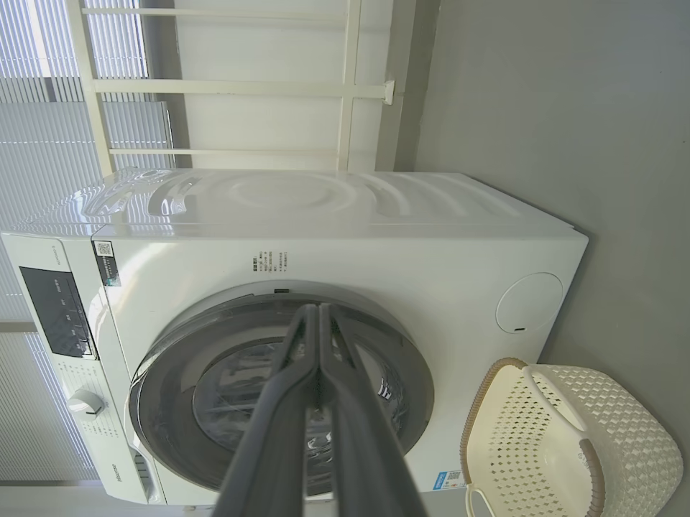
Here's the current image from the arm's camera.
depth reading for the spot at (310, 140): 1.13 m
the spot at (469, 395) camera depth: 0.62 m
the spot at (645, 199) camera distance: 0.45 m
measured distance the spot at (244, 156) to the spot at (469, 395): 0.92 m
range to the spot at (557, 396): 0.47 m
